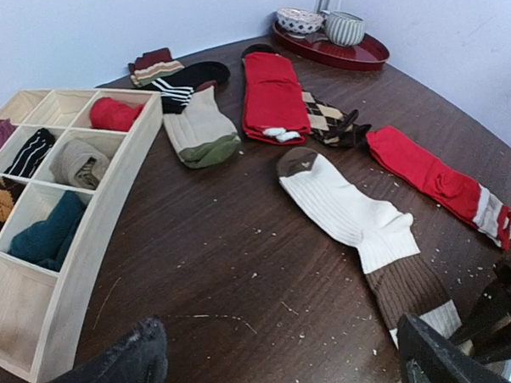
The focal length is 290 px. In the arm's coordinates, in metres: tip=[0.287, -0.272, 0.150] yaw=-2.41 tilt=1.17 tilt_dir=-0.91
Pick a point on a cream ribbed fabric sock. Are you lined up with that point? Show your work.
Cream ribbed fabric sock: at (367, 224)
Where the gripper would land if it went straight down: (256, 369)
Error right in the picture ≈ 0.111 m
Error up in the picture ≈ 0.146 m
Picture right, in the arm's axes = (cos(yaw), sin(yaw)) = (cos(-2.41), sin(-2.41)) = (-0.744, -0.668)
Picture up, in the arm's axes = (-sin(yaw), cos(yaw)) = (0.668, -0.744)
Move = error right · picture right + error up · picture up = 0.111 · (-0.744, -0.668) + 0.146 · (0.668, -0.744) = (0.015, -0.183) m
New position = tip + move = (0.287, -0.272) + (0.015, -0.183) = (0.302, -0.455) m
Length of the move = √(0.015² + (-0.183)²) = 0.184 m
Lined up (within 0.02 m)? 0.184 ≥ 0.02, so no
